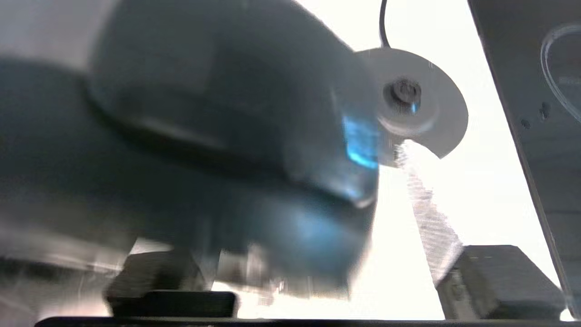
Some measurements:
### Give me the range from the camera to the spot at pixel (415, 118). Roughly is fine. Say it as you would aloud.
twenty-nine centimetres

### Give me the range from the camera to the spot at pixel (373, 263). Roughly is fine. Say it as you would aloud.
twenty-five centimetres

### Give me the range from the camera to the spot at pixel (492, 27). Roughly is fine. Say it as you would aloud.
thirty-seven centimetres

